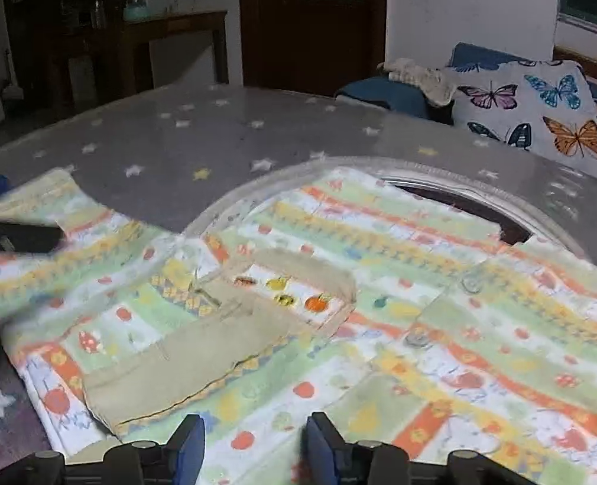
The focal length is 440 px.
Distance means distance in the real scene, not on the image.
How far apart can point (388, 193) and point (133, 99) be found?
1.739 feet

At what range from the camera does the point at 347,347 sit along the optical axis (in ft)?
0.684

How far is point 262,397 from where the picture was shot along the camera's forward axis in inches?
6.76

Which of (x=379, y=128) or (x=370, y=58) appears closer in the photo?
(x=379, y=128)

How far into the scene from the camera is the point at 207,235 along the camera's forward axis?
0.299 m

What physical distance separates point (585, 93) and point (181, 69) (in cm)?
231.5

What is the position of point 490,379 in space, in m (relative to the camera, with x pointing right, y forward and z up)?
(0.097, 0.196, -0.064)

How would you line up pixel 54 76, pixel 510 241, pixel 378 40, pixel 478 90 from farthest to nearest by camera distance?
pixel 54 76, pixel 378 40, pixel 478 90, pixel 510 241

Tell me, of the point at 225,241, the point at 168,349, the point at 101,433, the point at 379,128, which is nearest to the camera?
the point at 101,433

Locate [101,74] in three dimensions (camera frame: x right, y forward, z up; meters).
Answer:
(-1.829, 3.752, 1.704)

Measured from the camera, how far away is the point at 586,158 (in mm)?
1237

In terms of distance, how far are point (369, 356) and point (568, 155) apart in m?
1.409

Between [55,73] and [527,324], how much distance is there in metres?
2.757

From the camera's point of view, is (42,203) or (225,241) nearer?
(225,241)

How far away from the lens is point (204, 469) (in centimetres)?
14.1

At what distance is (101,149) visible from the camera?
0.479 meters

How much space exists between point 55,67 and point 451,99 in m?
2.179

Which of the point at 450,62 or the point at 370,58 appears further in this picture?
the point at 370,58

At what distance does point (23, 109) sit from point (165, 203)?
4442 mm

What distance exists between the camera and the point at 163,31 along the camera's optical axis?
2027mm

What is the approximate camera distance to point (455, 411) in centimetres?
17.7

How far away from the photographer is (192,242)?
0.268m

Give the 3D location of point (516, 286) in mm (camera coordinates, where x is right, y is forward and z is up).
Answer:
(146, 267, -24)
